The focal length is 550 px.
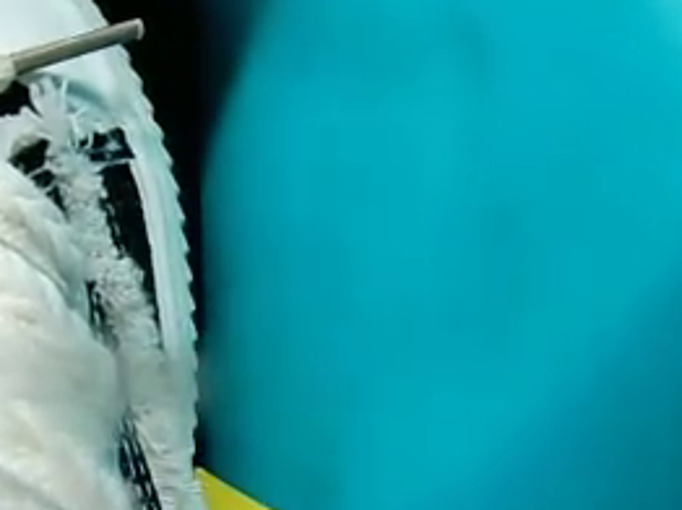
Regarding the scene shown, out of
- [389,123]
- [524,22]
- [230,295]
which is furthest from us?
[230,295]

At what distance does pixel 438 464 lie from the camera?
0.087 meters

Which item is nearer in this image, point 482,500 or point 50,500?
point 50,500

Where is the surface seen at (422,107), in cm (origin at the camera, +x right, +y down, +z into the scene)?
(1.5, -2.5, 9.1)

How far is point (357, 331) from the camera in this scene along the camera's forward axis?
0.348ft

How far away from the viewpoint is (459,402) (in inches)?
3.36

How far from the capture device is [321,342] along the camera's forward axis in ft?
0.378

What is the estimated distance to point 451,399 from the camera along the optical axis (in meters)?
0.086

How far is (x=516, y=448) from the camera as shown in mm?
75

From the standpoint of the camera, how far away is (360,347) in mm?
106

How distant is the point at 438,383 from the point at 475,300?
16mm

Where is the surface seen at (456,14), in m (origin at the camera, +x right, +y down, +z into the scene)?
(0.021, -0.038, 0.083)

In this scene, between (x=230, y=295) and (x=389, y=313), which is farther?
(x=230, y=295)

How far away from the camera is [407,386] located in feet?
0.311

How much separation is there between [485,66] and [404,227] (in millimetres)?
31

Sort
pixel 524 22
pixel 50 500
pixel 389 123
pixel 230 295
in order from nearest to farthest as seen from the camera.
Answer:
pixel 50 500 < pixel 524 22 < pixel 389 123 < pixel 230 295

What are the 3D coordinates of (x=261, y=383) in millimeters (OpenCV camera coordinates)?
(-19, 32, 134)

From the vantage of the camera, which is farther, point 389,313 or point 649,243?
point 389,313

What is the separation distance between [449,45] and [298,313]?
0.066 metres

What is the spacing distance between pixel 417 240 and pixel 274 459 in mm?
68

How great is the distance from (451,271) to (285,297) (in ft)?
0.165

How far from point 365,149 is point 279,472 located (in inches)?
3.03

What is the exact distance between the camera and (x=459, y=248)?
0.086 meters
